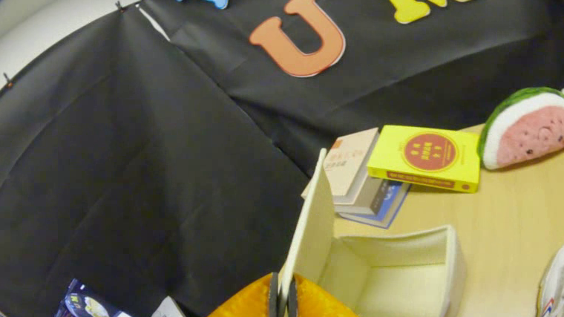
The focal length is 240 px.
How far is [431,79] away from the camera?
596mm

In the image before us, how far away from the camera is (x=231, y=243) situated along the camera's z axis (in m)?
0.931

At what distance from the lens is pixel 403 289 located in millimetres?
335

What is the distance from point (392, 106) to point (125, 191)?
103.1 centimetres

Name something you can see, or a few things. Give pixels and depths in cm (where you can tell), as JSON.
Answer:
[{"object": "storage box", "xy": [403, 283], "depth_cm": 34.5}, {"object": "table", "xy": [536, 209]}]

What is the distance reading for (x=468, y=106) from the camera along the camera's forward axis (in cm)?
57.4

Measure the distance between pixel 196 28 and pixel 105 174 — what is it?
788mm

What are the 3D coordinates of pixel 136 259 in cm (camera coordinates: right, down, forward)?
(-58.9, 45.1, 74.0)

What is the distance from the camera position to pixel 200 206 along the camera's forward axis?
2.938 feet

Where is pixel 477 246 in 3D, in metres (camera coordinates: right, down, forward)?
(0.365, 0.185, 0.302)

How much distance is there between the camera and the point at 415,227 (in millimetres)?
455

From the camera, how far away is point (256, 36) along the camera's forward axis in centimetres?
79.3

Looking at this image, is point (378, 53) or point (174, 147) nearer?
point (378, 53)

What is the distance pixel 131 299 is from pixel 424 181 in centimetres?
118.0

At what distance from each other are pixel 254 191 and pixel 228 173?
14.2 cm

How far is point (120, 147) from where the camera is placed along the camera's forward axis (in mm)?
767

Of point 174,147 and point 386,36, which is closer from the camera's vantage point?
point 386,36

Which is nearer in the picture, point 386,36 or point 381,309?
point 381,309
